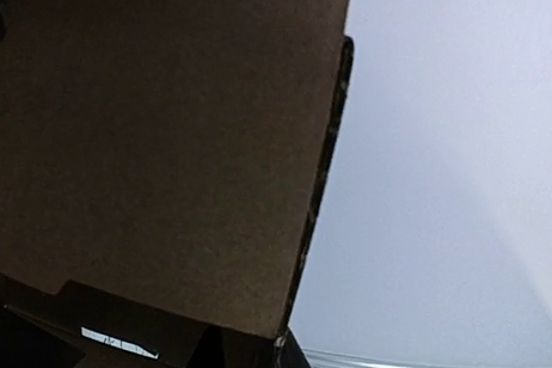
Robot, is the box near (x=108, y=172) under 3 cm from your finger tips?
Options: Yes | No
No

